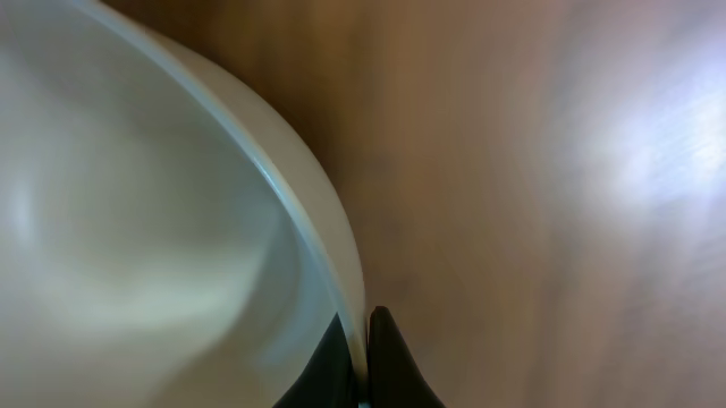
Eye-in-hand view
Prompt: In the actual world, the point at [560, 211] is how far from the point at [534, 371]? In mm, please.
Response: 76

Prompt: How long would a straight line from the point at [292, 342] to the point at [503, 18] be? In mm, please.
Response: 120

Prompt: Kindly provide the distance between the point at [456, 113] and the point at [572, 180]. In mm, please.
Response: 39

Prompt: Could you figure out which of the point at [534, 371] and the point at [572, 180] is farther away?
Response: point at [534, 371]

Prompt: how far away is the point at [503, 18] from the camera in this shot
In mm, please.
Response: 91

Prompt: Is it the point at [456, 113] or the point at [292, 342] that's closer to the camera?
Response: point at [456, 113]

